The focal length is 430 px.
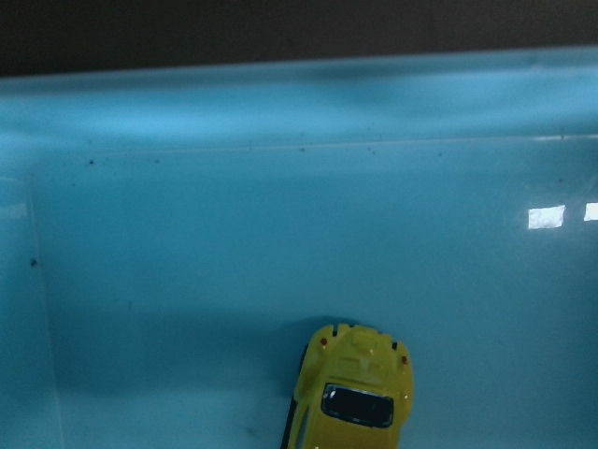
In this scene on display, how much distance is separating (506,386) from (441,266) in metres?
0.062

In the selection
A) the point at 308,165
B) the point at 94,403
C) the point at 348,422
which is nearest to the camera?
the point at 348,422

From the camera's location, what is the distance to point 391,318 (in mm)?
187

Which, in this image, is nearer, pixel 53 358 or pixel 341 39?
pixel 341 39

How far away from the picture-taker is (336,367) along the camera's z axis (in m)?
0.166

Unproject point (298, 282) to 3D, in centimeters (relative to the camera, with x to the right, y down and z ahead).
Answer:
(-0.1, 2.6, 18.8)

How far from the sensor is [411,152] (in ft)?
0.582

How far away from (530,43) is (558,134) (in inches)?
1.48

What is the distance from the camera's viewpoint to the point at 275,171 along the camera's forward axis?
182 mm

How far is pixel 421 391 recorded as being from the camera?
19.1 centimetres

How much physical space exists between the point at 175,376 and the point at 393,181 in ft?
0.429

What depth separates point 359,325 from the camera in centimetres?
18.6

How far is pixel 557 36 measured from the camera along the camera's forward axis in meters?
0.170

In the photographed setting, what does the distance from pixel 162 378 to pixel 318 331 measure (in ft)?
0.252

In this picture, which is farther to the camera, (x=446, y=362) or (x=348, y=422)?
(x=446, y=362)

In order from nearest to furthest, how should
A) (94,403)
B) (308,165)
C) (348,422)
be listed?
(348,422)
(308,165)
(94,403)

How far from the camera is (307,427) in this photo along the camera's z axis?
0.515 feet

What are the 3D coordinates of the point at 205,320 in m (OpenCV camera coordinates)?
(-0.042, 0.043, 0.193)

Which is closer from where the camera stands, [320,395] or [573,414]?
[320,395]

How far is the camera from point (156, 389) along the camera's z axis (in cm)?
19.9

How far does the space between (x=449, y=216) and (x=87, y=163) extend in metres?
0.156

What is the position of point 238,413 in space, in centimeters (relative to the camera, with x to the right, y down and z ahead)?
(-2.8, 8.7, 19.8)

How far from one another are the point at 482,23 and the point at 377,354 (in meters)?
0.137
